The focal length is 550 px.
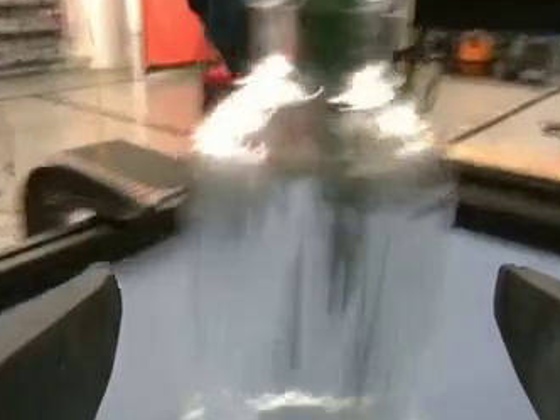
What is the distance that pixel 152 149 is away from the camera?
10.451ft

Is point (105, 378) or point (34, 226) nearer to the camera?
point (105, 378)

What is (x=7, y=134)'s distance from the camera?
3372 millimetres

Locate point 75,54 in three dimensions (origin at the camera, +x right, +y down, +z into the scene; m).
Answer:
(-1.945, -1.473, 5.062)

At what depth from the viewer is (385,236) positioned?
0.386 feet

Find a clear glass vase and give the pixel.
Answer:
(307, 255)

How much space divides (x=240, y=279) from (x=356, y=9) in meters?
0.06

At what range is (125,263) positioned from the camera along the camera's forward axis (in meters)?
0.25

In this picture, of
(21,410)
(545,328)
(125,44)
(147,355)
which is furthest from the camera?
(125,44)

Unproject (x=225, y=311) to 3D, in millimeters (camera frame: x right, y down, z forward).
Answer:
(-13, 24, 129)

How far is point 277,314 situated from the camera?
0.12 m

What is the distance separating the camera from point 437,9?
0.64 meters

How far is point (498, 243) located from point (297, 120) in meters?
0.21

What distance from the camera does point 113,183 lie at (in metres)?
0.27

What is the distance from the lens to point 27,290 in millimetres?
232

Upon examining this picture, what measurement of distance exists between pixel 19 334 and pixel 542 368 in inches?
3.27

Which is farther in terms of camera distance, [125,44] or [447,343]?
[125,44]

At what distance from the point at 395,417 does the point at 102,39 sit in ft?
17.95
